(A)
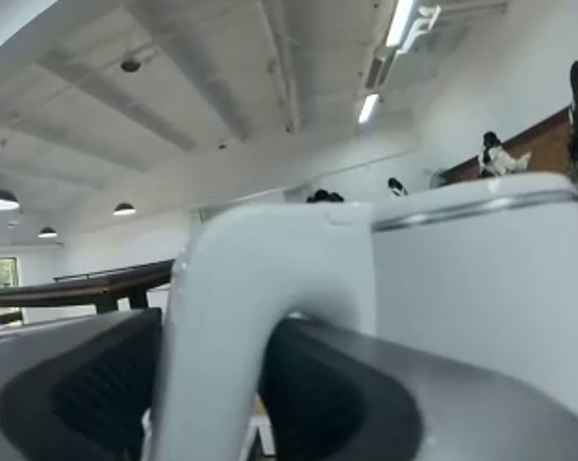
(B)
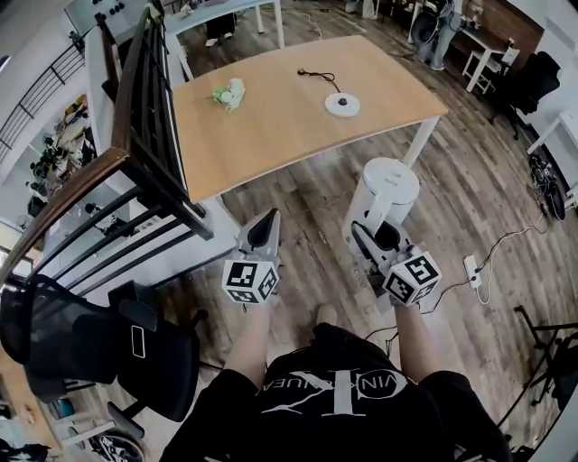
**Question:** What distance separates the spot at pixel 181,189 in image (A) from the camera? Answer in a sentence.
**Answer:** The spot at pixel 181,189 in image (A) is at a depth of 6.64 meters.

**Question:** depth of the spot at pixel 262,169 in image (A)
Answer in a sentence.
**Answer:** The photo places the spot at pixel 262,169 in image (A) at a depth of 6.79 meters.

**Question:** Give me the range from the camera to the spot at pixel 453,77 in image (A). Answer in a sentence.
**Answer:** Relative to the camera, the spot at pixel 453,77 in image (A) sits at a depth of 4.38 meters.

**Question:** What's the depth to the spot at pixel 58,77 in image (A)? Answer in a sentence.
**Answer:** The depth at the spot at pixel 58,77 in image (A) is 2.61 meters.

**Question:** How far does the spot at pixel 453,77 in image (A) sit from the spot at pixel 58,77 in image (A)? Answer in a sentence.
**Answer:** Measured in 3D, the distance from the spot at pixel 58,77 in image (A) to the spot at pixel 453,77 in image (A) is 6.48 meters.

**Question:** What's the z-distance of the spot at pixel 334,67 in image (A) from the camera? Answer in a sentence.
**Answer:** From where the picture was taken, the spot at pixel 334,67 in image (A) is about 4.48 meters away.

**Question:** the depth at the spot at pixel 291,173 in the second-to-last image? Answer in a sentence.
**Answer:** The spot at pixel 291,173 in the second-to-last image is at a depth of 6.78 meters.

